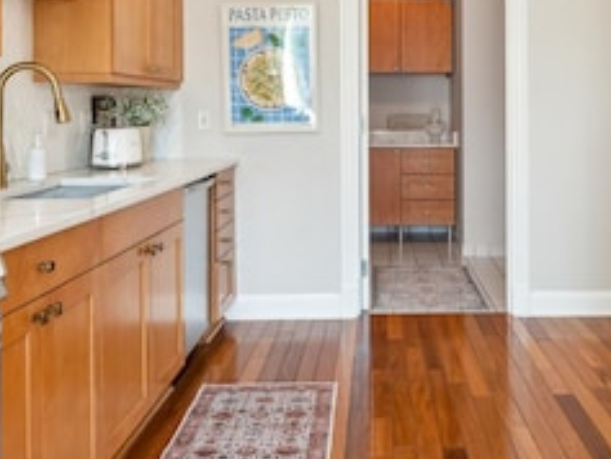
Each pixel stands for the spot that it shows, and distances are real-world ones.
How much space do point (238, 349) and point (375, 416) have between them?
1081 millimetres

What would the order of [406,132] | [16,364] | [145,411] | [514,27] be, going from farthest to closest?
[406,132]
[514,27]
[145,411]
[16,364]

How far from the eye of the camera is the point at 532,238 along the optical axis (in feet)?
13.3

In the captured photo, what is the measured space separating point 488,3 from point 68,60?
374 centimetres

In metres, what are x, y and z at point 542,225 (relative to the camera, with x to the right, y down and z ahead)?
(1.34, -0.02, 4.05)

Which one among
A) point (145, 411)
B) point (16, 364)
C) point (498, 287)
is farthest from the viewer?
point (498, 287)

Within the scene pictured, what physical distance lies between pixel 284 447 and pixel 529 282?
193 cm

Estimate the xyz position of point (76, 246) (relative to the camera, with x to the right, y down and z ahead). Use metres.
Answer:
(-0.60, 0.03, 2.19)

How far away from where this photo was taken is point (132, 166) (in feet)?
12.0

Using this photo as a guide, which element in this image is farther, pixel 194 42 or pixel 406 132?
pixel 406 132

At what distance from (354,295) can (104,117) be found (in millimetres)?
1614

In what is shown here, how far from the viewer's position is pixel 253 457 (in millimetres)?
2701

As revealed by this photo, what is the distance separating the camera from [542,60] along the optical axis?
3.91 m

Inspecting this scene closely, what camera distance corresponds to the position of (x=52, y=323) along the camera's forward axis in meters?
2.07

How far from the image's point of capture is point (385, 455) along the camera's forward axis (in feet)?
8.68

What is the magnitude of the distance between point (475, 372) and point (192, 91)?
7.08 ft

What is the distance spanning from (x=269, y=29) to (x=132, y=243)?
1871 millimetres

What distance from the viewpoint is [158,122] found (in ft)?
13.7

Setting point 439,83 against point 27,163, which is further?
point 439,83

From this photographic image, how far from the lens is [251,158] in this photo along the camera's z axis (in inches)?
167

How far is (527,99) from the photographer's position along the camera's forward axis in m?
3.94

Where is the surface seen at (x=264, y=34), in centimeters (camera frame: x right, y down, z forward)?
(-21, -108, 410)

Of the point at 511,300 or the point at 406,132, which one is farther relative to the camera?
the point at 406,132
